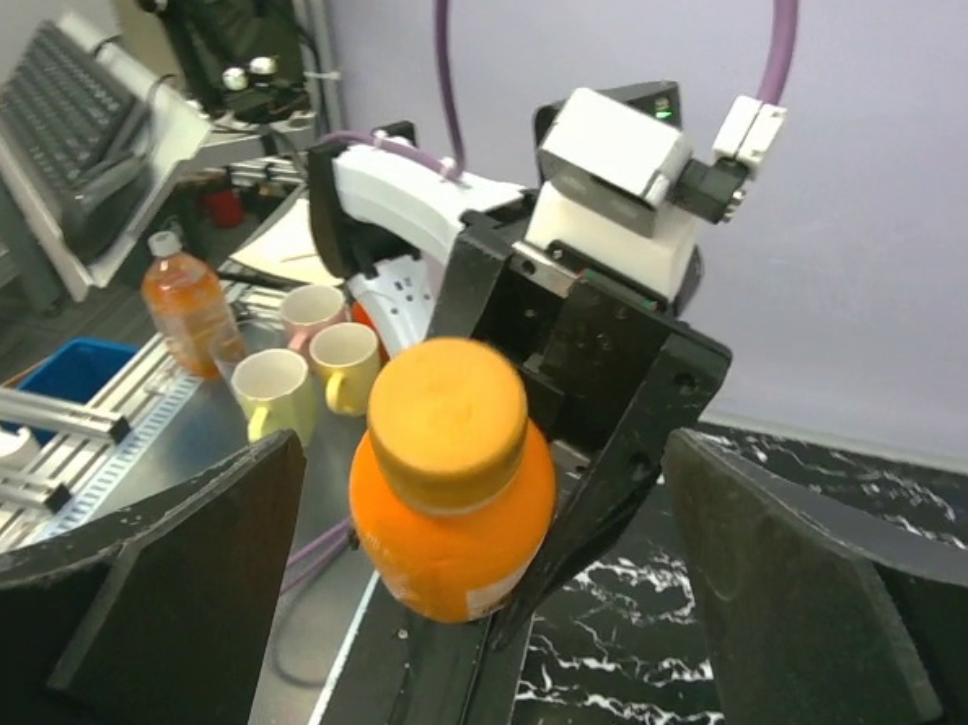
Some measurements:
Check the distance from my fingertips to the smooth orange cap. Report lengths in cm.
=> 1.2 centimetres
Quick sanity check: is the orange bottle at (x=452, y=486) closer than 3 centimetres to the end effector tips?
[A] Yes
[B] No
=> A
